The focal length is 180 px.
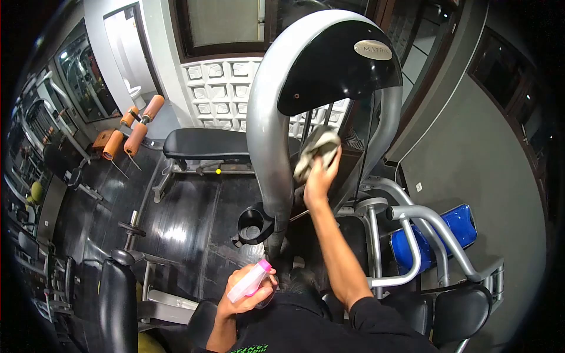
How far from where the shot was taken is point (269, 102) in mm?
304

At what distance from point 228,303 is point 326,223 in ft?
0.833

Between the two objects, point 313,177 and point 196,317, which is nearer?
point 313,177

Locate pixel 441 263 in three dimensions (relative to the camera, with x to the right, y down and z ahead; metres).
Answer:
(1.069, 0.556, 0.752)

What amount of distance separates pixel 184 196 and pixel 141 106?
2056 mm

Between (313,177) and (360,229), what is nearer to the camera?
(313,177)

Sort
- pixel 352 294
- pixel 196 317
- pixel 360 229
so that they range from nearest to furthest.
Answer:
pixel 352 294 → pixel 196 317 → pixel 360 229

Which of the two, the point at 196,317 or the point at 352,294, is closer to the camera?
the point at 352,294

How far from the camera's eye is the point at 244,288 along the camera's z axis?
23.0 centimetres

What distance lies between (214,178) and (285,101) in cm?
154.6

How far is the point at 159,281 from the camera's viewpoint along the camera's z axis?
1076mm

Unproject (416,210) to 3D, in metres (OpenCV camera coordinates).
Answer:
(0.495, 0.111, 0.527)

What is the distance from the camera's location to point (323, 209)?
36.7 centimetres

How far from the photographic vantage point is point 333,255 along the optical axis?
35.3cm

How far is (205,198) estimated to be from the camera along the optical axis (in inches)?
63.11

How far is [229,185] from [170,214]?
2.220 feet

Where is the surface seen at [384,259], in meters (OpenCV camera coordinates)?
(0.812, 0.626, 1.170)

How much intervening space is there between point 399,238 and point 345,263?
3.209 ft

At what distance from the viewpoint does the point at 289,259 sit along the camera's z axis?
136.4 cm

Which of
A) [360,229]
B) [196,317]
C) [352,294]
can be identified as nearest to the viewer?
[352,294]

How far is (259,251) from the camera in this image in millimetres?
1429

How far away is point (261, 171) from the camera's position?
0.404m

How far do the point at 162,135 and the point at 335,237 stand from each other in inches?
85.33
